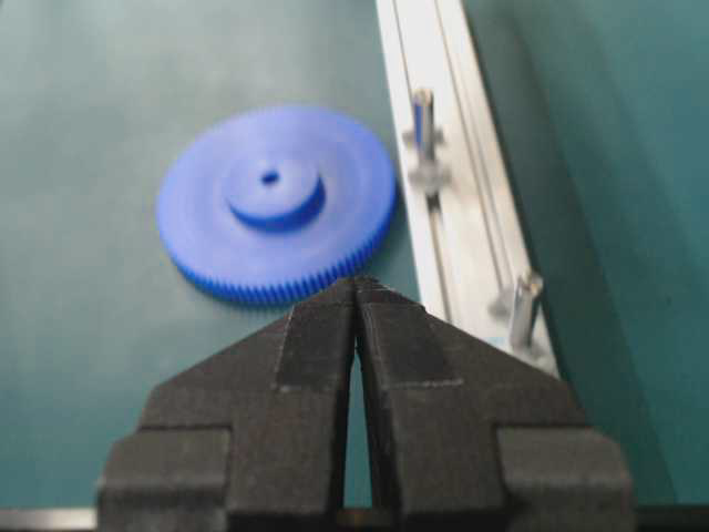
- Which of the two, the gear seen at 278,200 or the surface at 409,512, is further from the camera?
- The gear seen at 278,200
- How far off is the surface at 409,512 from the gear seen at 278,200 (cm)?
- 35.6 cm
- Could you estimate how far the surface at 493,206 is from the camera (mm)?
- 416 mm
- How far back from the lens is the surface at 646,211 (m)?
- 0.419 m
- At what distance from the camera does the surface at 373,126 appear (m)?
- 0.486 m
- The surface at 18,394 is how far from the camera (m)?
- 0.404 m
